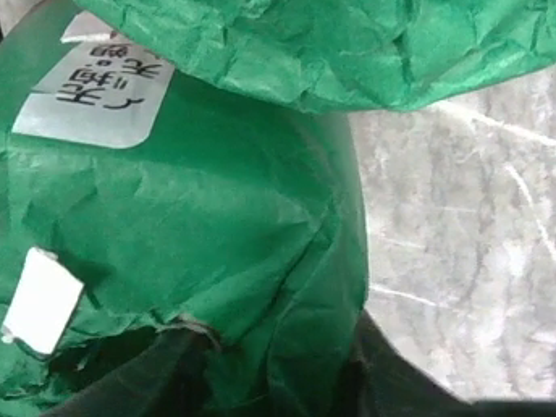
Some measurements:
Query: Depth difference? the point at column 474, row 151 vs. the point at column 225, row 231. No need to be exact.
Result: 11 centimeters
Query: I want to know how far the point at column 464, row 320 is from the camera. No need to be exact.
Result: 25 centimeters
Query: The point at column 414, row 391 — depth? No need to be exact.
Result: 9 centimeters
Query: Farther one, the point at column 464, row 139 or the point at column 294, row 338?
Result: The point at column 464, row 139
